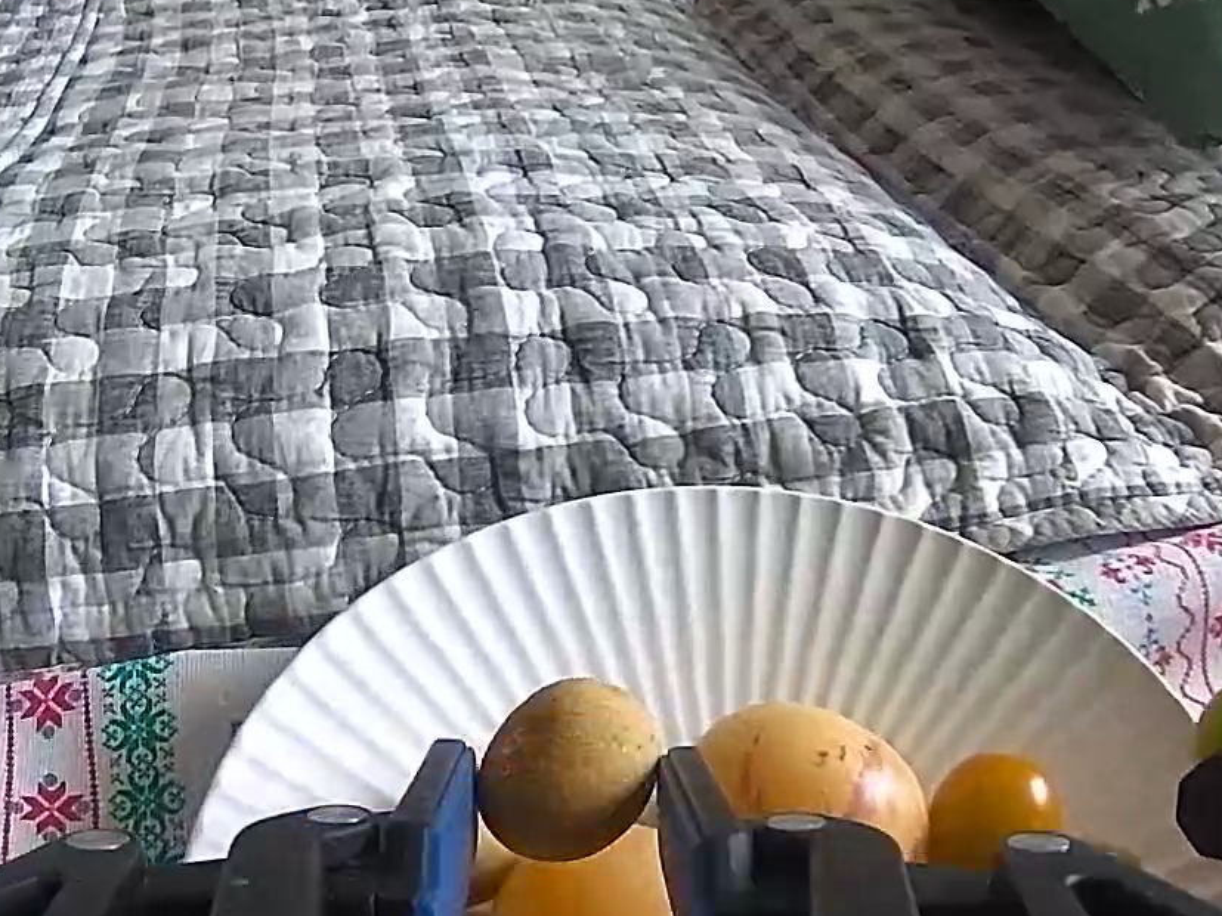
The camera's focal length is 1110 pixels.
Using the tan round fruit located at [560, 788] as the baseline, is the white ribbed plate located at [708, 602] farther from the camera or closer to it?
=> Farther.
The white ribbed plate located at [708, 602] is the goal: which vertical direction on screen gets the tan round fruit located at [560, 788] there?
=> Up.
Does the tan round fruit located at [560, 788] measure under 1.8 inches across? (Y/N)
=> Y.
